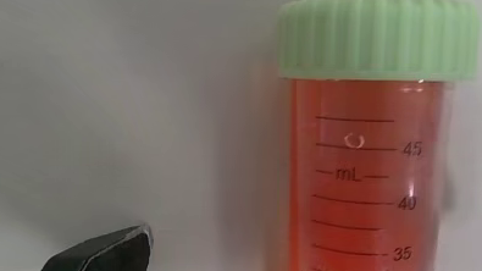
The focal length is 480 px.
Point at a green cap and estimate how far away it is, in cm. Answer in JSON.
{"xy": [365, 36], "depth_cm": 7.3}
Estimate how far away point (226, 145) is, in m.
0.099
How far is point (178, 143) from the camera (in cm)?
9.8
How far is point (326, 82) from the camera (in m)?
0.079
